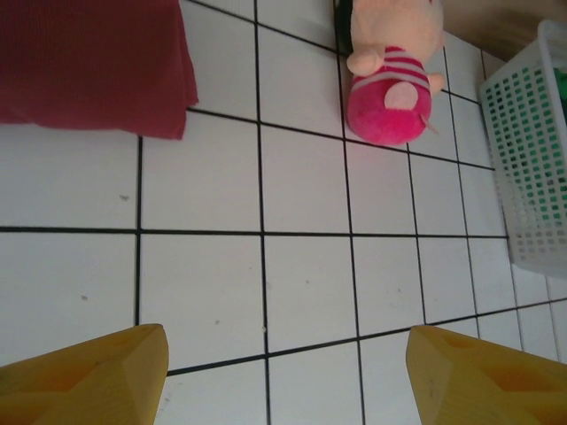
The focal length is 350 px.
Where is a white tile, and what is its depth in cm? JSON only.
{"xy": [205, 303], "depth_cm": 26.6}
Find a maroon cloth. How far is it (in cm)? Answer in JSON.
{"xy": [87, 64], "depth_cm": 21.2}
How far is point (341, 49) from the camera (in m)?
0.382
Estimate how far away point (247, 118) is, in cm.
30.9
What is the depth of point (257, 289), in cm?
28.9
